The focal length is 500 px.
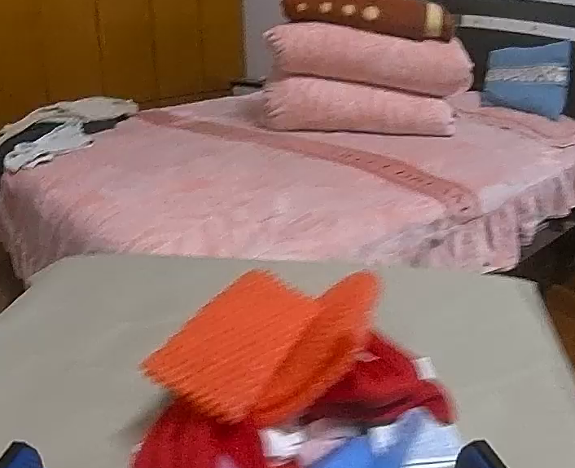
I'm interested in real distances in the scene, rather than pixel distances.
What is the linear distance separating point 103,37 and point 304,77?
6.829 feet

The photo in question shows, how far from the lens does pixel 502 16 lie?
2.083 meters

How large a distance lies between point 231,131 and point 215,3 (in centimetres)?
234.2

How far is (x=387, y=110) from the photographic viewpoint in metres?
1.471

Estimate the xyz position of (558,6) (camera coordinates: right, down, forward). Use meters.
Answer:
(1.216, -1.063, 1.855)

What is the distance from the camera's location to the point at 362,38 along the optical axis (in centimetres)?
142.3

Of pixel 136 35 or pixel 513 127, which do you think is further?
pixel 136 35

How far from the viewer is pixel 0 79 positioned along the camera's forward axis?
2587mm

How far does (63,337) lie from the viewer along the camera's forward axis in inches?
17.20

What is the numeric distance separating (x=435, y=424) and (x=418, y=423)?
0.038ft

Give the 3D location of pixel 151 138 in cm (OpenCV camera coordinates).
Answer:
(-41.7, -30.8, 151.4)

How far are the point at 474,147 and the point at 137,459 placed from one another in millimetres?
1386

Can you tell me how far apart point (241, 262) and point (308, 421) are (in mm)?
308

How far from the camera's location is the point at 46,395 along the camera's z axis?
1.174 feet

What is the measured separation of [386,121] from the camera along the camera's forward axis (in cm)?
148.1

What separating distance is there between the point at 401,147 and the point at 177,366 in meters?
1.202

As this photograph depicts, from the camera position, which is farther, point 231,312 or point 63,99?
point 63,99

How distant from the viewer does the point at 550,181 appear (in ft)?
4.392

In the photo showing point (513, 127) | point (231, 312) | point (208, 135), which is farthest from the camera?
point (513, 127)

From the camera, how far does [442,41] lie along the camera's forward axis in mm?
1436

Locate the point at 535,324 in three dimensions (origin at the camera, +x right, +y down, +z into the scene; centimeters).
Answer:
(25.5, 8.3, 46.3)

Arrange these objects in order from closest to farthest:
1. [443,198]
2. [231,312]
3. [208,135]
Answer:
1. [231,312]
2. [443,198]
3. [208,135]

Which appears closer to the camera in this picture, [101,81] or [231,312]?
[231,312]
